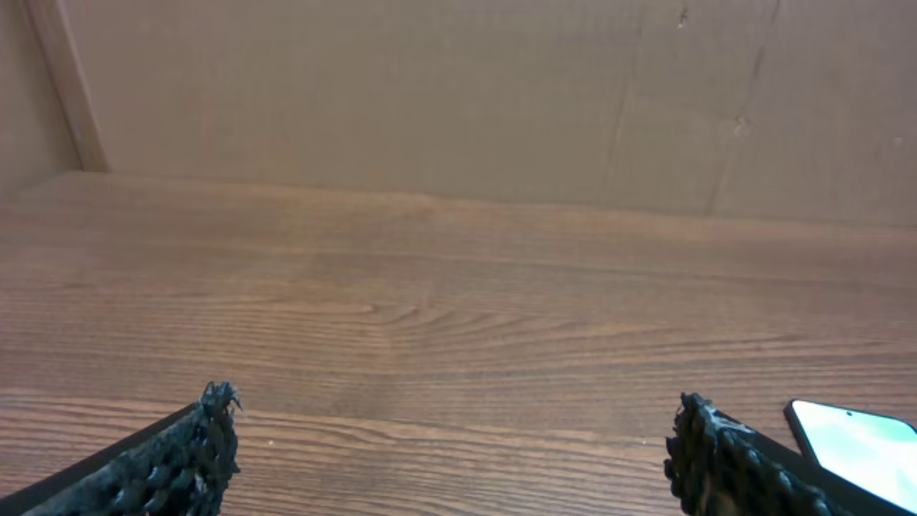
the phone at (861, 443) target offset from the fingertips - 256mm right, then 162mm down, then 141mm forward
